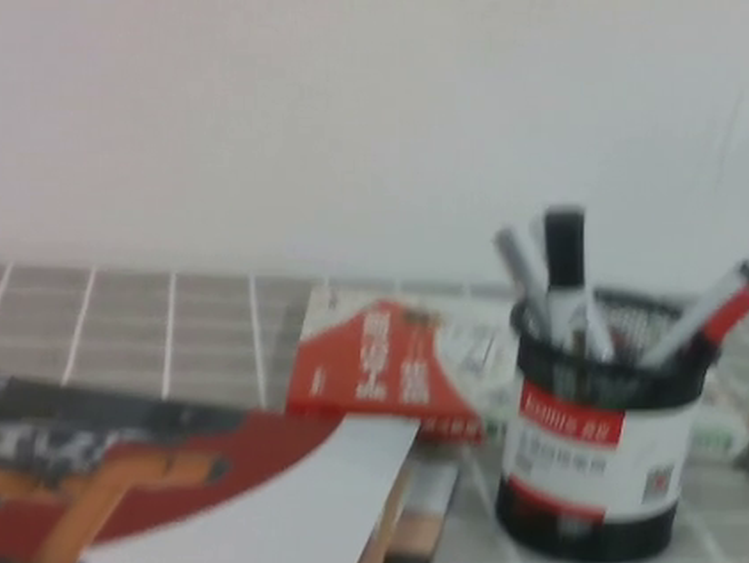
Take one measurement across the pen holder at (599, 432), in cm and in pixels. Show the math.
Real size ≈ 7.7 cm
Edges: (510, 420), (688, 435)
Size in pixels = √((688 - 510)² + (435 - 420)²) = 179 px
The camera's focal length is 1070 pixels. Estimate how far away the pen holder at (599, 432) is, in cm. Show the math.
Distance = focal length · real size / size in pixels = 1070 · 7.7 / 179 = 46.0 cm
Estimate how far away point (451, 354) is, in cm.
62.1
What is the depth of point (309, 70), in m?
0.687
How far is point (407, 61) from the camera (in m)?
0.694
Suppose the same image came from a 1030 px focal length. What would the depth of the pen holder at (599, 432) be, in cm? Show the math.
Distance = focal length · real size / size in pixels = 1030 · 7.7 / 179 = 44.3 cm
